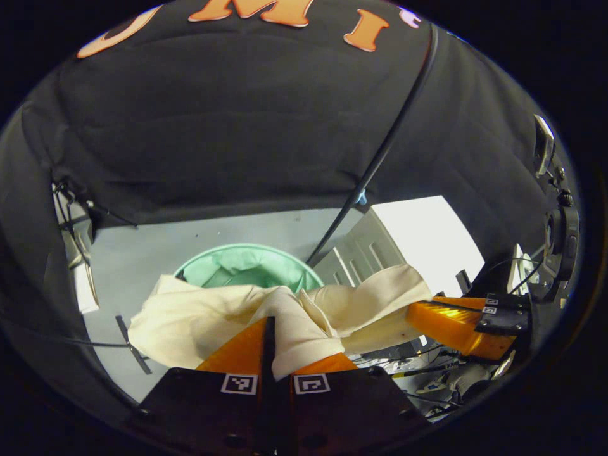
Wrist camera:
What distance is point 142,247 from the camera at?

Along the camera's viewing axis, point 142,247 is 715 mm out.

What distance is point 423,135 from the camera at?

Along the camera's viewing axis, point 423,135 is 681 mm out.

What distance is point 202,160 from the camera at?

Along the camera's viewing axis, point 202,160 is 679 mm out.

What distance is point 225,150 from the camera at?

Along the camera's viewing axis, point 225,150 is 689 mm out.

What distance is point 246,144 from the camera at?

Along the camera's viewing axis, point 246,144 is 703 mm out.

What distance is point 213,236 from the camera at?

Along the camera's viewing axis, point 213,236 is 885 mm out.

